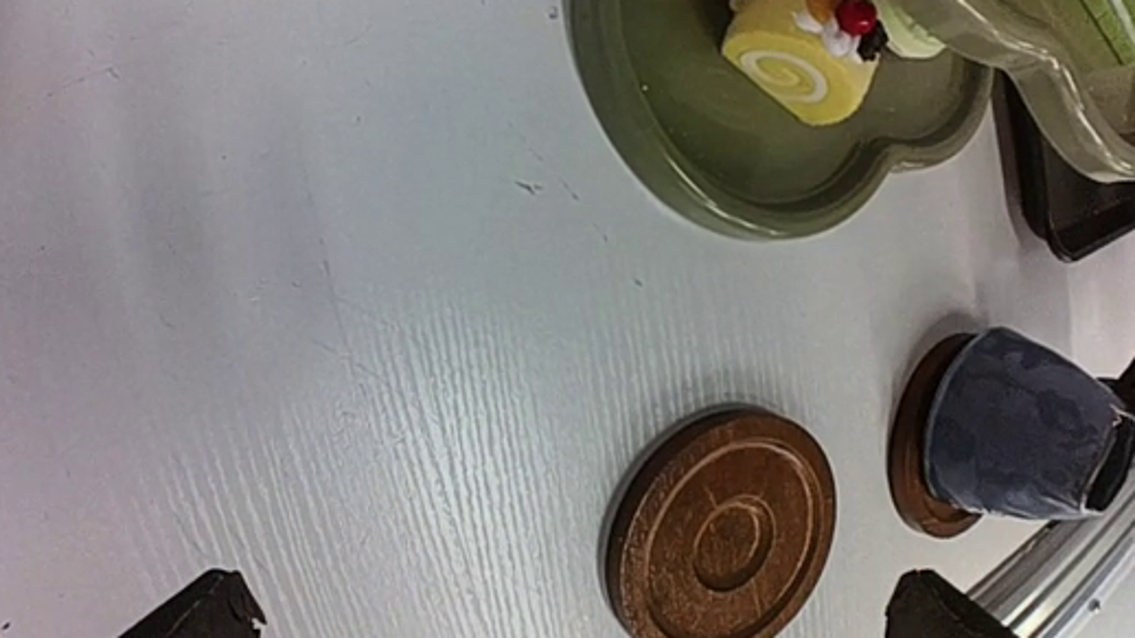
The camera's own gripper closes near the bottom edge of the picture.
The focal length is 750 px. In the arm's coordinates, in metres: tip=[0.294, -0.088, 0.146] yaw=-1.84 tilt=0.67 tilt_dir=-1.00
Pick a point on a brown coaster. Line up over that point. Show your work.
Brown coaster: pixel (724, 520)
Spot straight below the gripper: (360, 427)
Gap right in the image ≈ 0.137 m
Gap up in the image ≈ -0.050 m
Image right, in the arm's axes = (cos(yaw), sin(yaw)) = (cos(-1.84), sin(-1.84)) = (-0.266, -0.964)
Image up, in the arm's axes = (-sin(yaw), cos(yaw)) = (0.964, -0.266)
Move = gap right × image right + gap up × image up = 0.137 × (-0.266, -0.964) + (-0.050) × (0.964, -0.266) = (-0.085, -0.119) m
Target = tip + move = (0.294, -0.088) + (-0.085, -0.119) = (0.209, -0.207) m
Distance to move = √((-0.085)² + (-0.119)²) = 0.146 m
Lined up before the move (within 0.02 m)? 0.146 ≥ 0.02, so no
